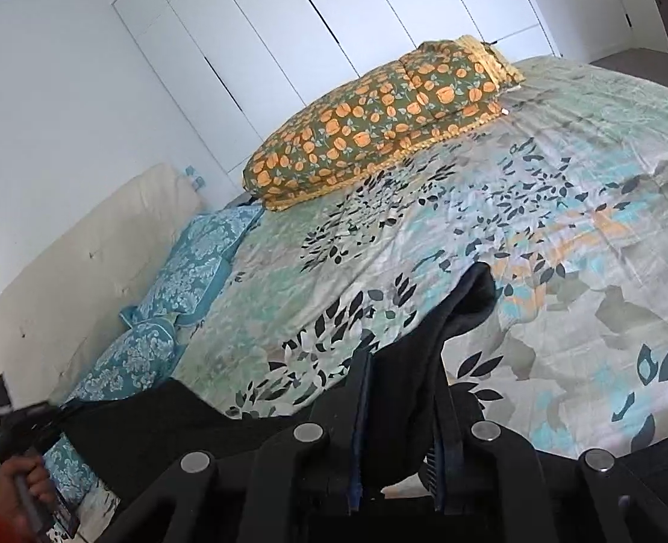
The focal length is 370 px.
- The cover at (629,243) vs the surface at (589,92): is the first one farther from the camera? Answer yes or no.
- no
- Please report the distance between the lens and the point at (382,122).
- roughly 40 in
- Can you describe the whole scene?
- A bed covered with a leaf-patterned sheet stands near a wall of white cupboards. Blue patterned pillows lie by a cream headboard, and a folded bundle with an orange print on dark green rests on the far side. In the foreground, black fabric is held up by a dark gripper, and part of another gripper and a hand show at the left edge.
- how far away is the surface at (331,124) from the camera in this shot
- roughly 43 in
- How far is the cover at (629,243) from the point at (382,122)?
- roughly 32 in
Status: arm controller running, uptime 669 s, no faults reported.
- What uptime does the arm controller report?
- 669 s
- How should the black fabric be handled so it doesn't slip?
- Grip it firmly and move slowly.
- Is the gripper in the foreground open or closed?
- It is mostly closed, with the black fabric held between its fingers.
